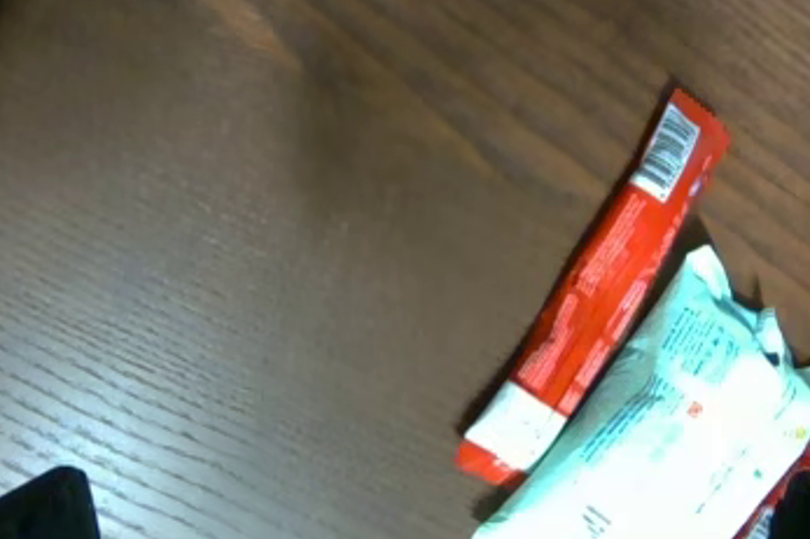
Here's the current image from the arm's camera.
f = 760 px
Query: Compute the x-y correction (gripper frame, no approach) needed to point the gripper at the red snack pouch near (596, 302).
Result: right: 6.0 cm; down: 6.4 cm
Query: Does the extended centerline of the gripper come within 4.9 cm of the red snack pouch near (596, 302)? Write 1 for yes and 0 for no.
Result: 0
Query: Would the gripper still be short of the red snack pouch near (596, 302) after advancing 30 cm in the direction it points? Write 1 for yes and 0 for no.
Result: 0
